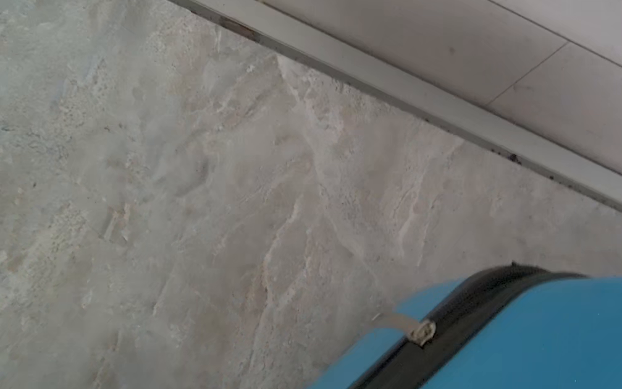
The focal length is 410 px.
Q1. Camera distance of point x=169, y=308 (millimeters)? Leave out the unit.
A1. 262

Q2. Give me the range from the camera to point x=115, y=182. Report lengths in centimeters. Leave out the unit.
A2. 27.0

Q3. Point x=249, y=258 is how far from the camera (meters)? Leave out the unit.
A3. 0.276

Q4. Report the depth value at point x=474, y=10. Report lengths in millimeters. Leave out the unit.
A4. 266

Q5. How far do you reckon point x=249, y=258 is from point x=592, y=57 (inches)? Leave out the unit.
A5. 9.7

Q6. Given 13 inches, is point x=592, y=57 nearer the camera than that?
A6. Yes

